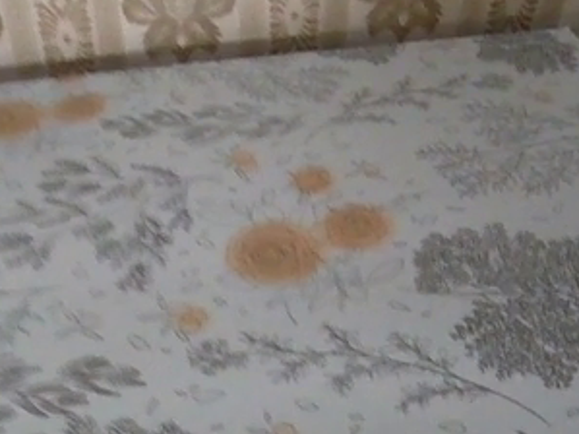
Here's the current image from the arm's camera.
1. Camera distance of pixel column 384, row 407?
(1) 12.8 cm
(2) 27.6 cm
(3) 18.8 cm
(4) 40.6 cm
2
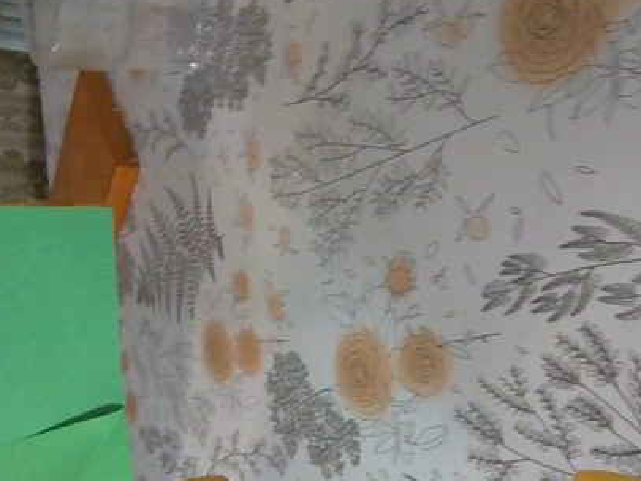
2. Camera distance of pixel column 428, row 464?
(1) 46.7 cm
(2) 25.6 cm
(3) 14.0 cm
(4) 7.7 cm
2
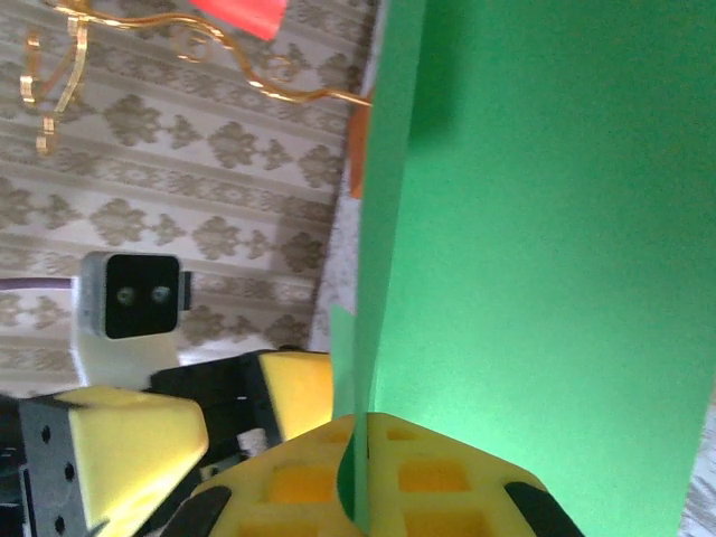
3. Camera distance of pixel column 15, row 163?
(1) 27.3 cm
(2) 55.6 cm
2
